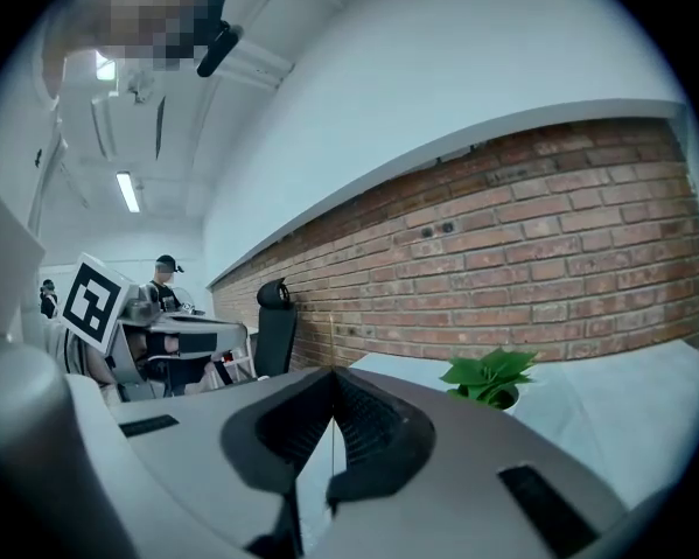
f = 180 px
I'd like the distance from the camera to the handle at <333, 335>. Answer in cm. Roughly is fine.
Roughly 87 cm from the viewpoint.
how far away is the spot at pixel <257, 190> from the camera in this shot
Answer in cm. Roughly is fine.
Maybe 109 cm.
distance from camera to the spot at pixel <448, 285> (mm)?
The spot at pixel <448, 285> sits about 534 mm away.
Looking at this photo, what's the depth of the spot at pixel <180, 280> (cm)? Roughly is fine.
Maybe 272 cm.
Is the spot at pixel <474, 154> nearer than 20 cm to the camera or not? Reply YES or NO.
NO
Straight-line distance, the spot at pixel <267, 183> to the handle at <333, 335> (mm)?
1012 mm
